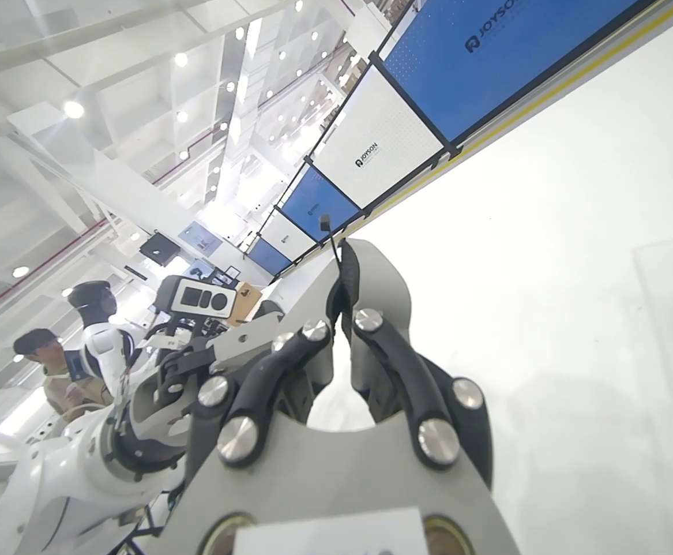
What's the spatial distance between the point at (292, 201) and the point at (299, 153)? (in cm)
413.5 cm
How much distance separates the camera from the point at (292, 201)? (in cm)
366.5 cm
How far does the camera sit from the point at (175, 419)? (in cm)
21.4 cm
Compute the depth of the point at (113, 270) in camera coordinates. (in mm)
6284 mm
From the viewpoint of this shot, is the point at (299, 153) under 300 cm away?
No
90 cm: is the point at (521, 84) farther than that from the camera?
Yes
